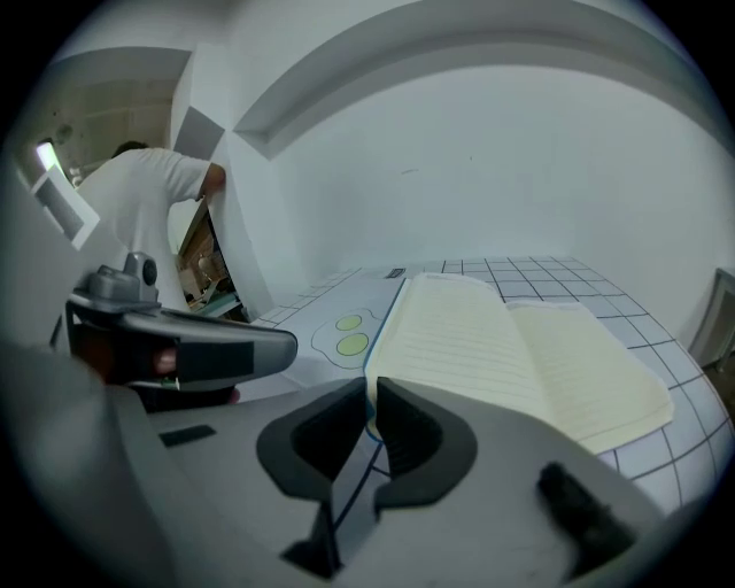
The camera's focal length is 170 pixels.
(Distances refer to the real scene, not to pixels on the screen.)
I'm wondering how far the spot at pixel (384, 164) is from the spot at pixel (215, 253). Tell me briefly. 115.9 centimeters or so.
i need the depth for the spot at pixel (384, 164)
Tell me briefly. Estimated at 45.6 centimeters.
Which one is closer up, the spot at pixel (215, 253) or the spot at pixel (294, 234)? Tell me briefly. Closer: the spot at pixel (294, 234)
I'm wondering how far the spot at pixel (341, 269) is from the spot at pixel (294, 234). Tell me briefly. Around 28.6 centimeters.
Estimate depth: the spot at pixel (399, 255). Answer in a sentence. The camera is 56.5 centimeters from the spot at pixel (399, 255).
